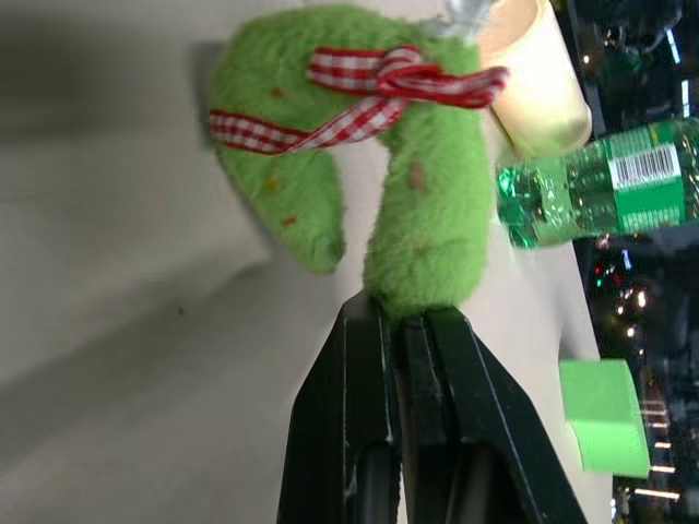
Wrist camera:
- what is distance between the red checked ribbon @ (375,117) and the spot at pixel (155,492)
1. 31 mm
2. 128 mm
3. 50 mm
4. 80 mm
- 4. 80 mm
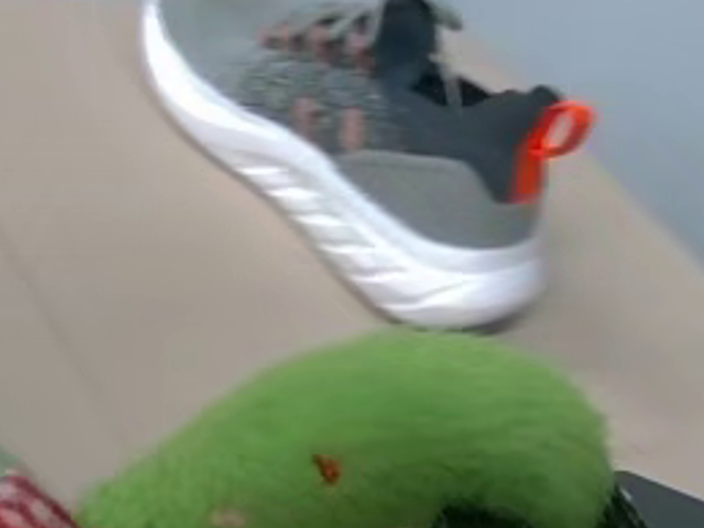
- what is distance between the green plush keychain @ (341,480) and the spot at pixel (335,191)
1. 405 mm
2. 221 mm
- 1. 405 mm
